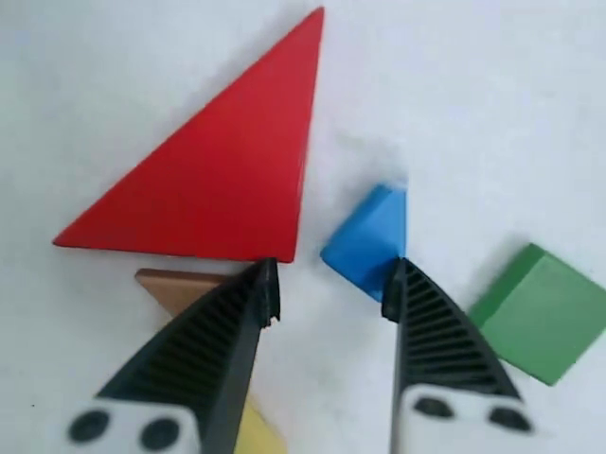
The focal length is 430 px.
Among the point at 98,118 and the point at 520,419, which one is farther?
the point at 98,118

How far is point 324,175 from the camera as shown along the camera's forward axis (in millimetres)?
129

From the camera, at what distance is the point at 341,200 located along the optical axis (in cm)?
13.1

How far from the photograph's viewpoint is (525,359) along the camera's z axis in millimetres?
135

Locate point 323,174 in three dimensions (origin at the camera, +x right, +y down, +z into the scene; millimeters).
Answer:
(8, -14, 129)

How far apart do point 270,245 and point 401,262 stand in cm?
3.9

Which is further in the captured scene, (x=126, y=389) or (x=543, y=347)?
(x=543, y=347)

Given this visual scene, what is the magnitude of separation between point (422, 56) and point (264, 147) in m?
0.05

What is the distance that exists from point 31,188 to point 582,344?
17.7cm

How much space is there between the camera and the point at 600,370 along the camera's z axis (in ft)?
0.49

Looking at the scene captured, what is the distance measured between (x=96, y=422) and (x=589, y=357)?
154 mm

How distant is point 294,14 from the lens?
0.12 metres

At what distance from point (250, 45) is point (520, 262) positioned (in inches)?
4.05

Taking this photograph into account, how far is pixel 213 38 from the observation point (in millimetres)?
120

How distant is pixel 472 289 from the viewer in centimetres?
13.8

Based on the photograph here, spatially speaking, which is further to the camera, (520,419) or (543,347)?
(543,347)

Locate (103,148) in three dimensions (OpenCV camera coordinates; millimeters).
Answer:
(-58, -22, 128)

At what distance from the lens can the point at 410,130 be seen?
0.13m

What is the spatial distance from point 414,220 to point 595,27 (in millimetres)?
72

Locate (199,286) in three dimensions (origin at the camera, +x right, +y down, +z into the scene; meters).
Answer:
(-0.030, 0.020, 0.131)

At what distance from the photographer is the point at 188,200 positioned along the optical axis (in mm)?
127
